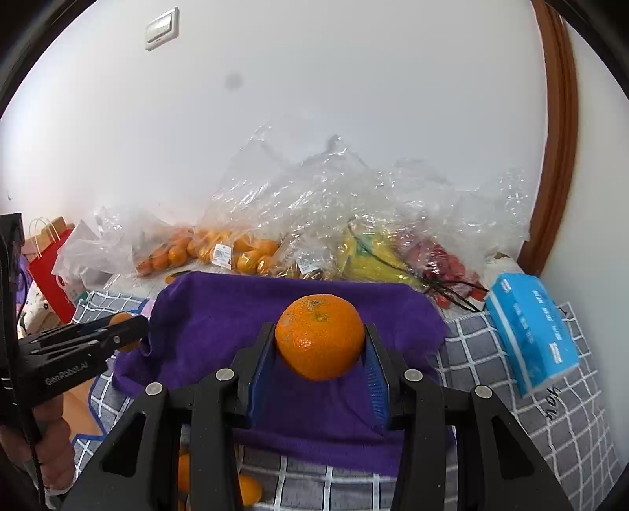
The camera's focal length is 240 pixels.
**Question:** What distance separates the purple towel @ (220, 315) from the larger mandarin @ (319, 341) (metres)?
**Answer:** 0.264

**Question:** Which of the larger mandarin @ (319, 341) and the spot at (300, 248) is at the front, depth-wise?
**Answer:** larger mandarin @ (319, 341)

**Question:** Would you say the spot at (431, 327) or the spot at (231, 315) is farther from the camera?
**Answer:** spot at (231, 315)

